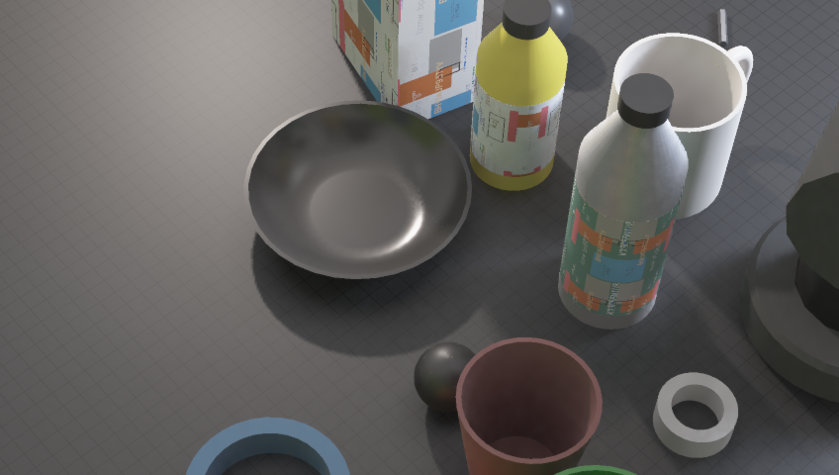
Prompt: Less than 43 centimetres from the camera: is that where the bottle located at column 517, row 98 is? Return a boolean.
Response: False

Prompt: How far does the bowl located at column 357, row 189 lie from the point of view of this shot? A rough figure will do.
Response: Approximately 107 centimetres

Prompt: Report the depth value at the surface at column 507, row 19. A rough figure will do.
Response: Approximately 97 centimetres

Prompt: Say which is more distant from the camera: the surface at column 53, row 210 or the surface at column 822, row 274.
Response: The surface at column 53, row 210

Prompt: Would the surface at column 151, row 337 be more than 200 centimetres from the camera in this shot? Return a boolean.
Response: False

